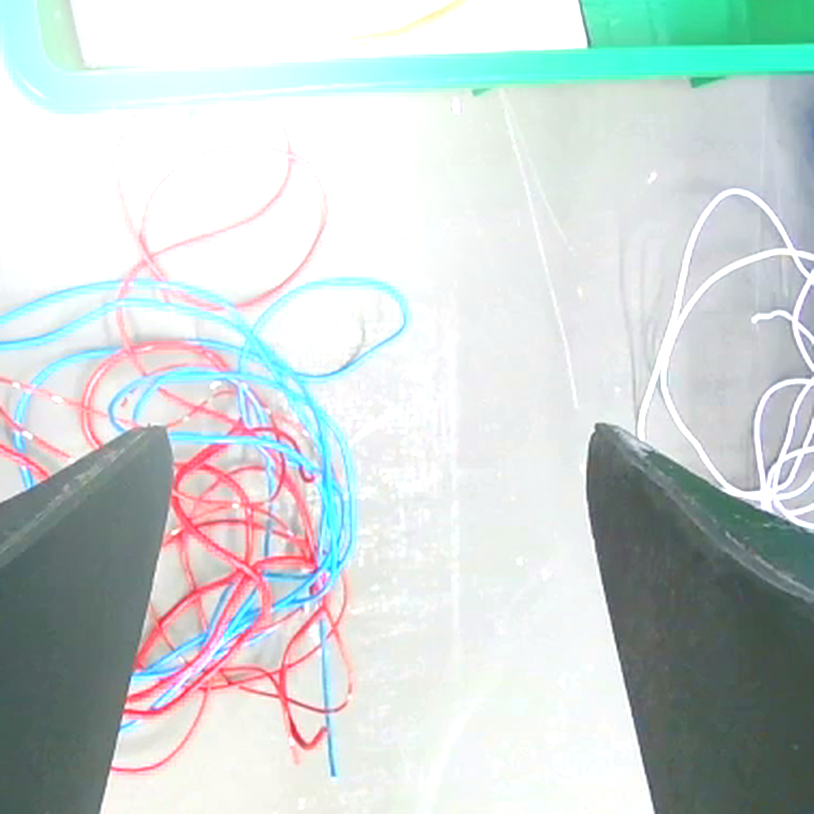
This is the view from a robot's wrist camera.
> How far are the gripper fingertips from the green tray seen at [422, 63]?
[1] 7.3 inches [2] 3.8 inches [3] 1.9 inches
[1]
